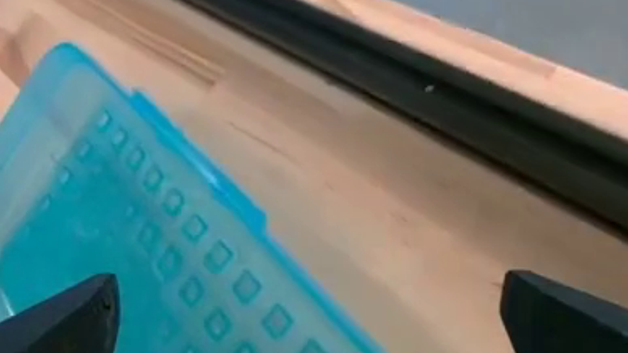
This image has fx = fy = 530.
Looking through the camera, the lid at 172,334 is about 8 inches away.
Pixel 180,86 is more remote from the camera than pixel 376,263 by 3 inches.
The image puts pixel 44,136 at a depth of 10 inches.
